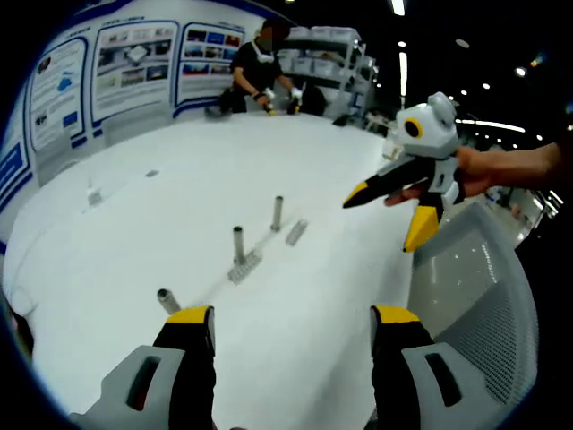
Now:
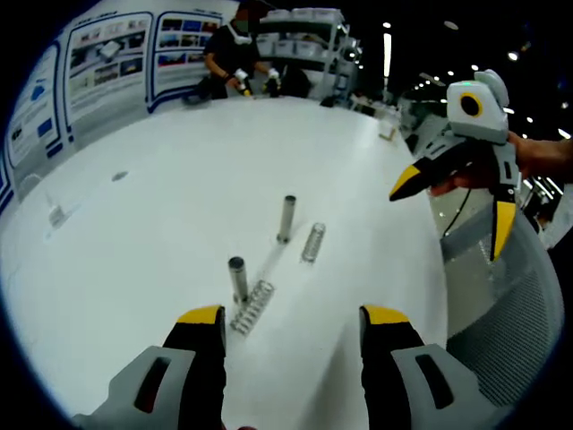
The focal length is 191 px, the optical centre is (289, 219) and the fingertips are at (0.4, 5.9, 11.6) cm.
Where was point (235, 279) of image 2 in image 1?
[236, 243]
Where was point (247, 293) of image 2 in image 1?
[243, 254]
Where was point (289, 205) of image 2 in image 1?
[279, 203]
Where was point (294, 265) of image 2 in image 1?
[279, 246]
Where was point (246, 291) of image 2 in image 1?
[242, 253]
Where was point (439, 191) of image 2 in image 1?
[391, 202]
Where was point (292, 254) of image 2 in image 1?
[279, 239]
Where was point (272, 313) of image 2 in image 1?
[258, 272]
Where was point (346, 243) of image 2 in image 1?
[322, 236]
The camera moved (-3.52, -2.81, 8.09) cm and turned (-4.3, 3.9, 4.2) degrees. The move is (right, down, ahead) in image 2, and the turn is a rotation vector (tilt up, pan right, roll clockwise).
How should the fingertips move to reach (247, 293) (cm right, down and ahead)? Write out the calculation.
Match in image 1: (243, 254)
Lens distortion: too large to triangulate
Estimated depth ≈ 14.6 cm
Right of the camera ≈ -3.5 cm
Down from the camera ≈ 6.1 cm
Offset = (right, down, depth) - fingertips = (-3.5, 6.1, 14.6) - (0.4, 5.9, 11.6) = (-3.9, 0.2, 3.0) cm
Between the fingers? no
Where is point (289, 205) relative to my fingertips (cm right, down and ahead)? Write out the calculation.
Match in image 1: (279, 203)
Lens distortion: small
Corrected for the turn = (279, 203) rotated by (4.3, -3.9, -4.2) degrees = (264, 190)
Disparity in x = 264 - 289 = -25 px
Pixels from centre = 264 - 289 = -25 px
Depth = (focal length × move right - pixels from centre × move ahead) / disparity = (191 × (-3.52) - (-25) × 8.09) / (-25) = (-672.32 - (-202.25)) / (-25) = -470.07 / (-25) = 18.8 cm
Right of the camera = (x - centre x) × depth / focal length = (289 - 289) × 18.8 / 191 = 0.0 cm
Down from the camera = (y - centre y) × depth / focal length = (205 - 219) × 18.8 / 191 = -1.4 cm
Offset = (right, down, depth) - fingertips = (0.0, -1.4, 18.8) - (0.4, 5.9, 11.6) = (-0.4, -7.3, 7.2) cm
Between the fingers? no
